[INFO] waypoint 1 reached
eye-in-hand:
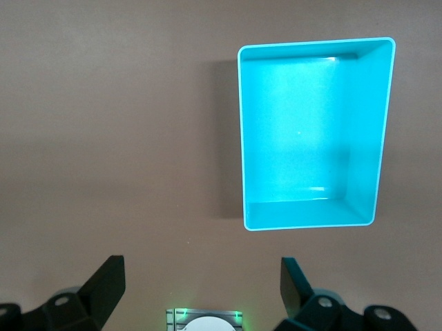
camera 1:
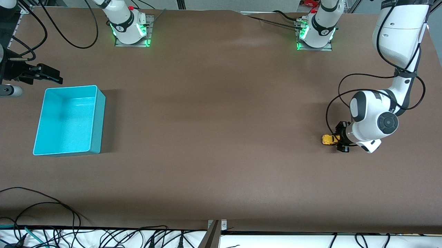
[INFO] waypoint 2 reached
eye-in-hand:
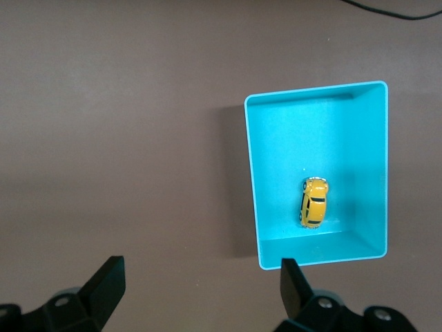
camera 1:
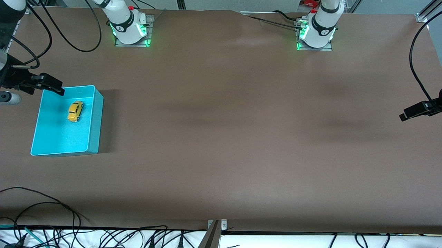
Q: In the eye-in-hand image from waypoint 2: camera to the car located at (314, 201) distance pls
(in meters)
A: The camera is 0.550m from the car located at (314, 201).
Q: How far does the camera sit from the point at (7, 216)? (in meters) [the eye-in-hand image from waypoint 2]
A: Close to 0.587m.
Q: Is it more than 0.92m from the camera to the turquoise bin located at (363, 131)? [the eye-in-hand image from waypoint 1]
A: No
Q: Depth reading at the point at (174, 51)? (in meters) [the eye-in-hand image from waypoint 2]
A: It's roughly 0.530m from the lens.
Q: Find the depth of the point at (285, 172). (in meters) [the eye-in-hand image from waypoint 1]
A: It's roughly 0.575m from the lens.
